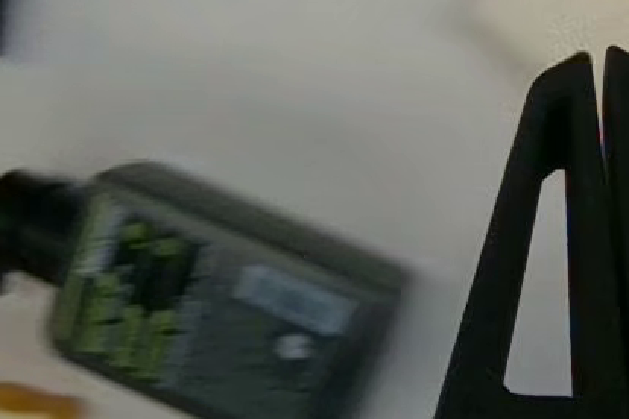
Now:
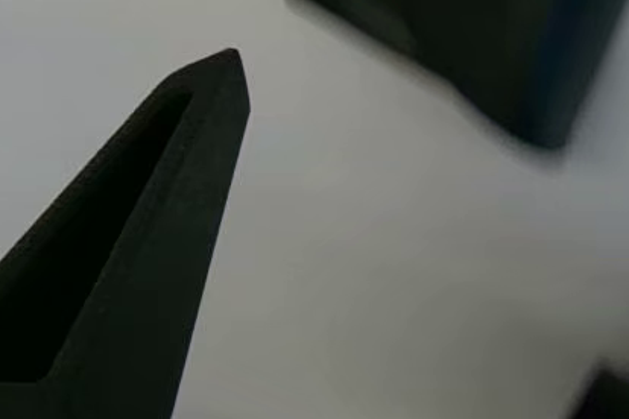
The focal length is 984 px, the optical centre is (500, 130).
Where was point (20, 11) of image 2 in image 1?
out of view
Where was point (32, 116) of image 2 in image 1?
out of view
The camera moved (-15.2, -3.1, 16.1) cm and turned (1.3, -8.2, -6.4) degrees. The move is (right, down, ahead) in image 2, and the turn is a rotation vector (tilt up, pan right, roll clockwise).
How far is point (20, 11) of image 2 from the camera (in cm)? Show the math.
In image 1: out of view, so can't triangulate
Depth ≈ 27.5 cm
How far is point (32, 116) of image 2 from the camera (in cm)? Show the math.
In image 1: out of view, so can't triangulate
Depth ≈ 27.2 cm
